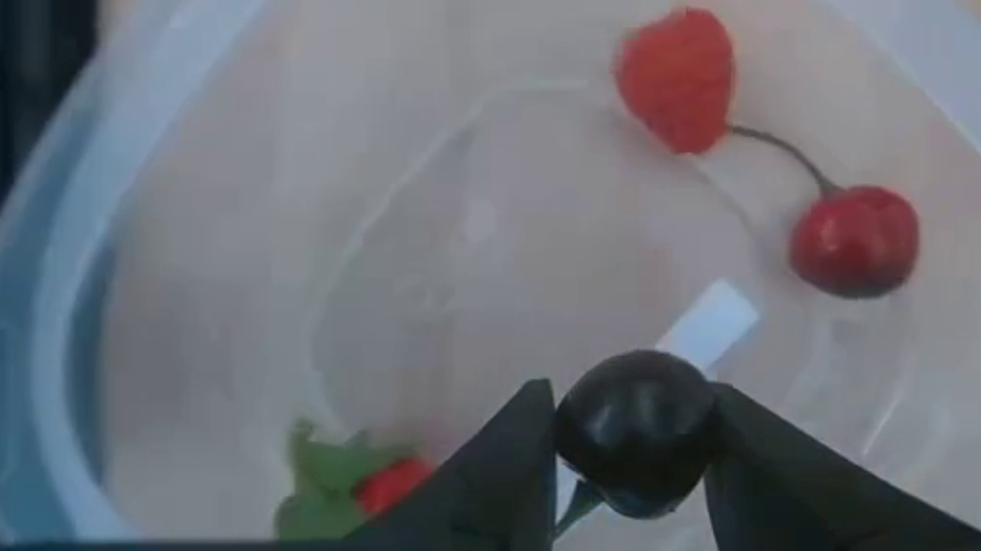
[request] If a level laser beam moves downward across the image from its top, which of the red cherry at (856, 231) or the strawberry at (675, 63) does it cross first?
[reply] the strawberry
[request] Which way, left or right, would the strawberry at (675, 63) travel in the picture if someone kicked it straight at the red cherry at (856, 231)?
[reply] right
[request] If the camera panned right, would the red cherry at (856, 231)'s distance from the centre of the view grow?
[reply] no
[request] If this photo were rotated 180 degrees, would the strawberry at (675, 63) end up left of centre?
[reply] yes
[request] In a NumPy image array indexed as img[row, col] with row 0 at the top, is the row index of the strawberry at (675, 63) larger than that of the red cherry at (856, 231)?
[reply] no
